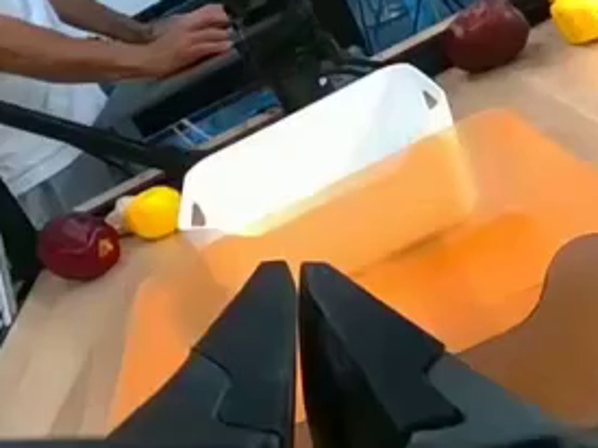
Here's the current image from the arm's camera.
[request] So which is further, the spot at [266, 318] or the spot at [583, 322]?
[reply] spot at [583, 322]
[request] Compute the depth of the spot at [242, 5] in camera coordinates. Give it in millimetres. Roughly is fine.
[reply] 670
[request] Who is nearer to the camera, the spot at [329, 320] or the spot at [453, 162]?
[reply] spot at [329, 320]
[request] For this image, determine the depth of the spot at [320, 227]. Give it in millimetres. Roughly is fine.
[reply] 456
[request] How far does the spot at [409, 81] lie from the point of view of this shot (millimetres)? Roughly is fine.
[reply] 530
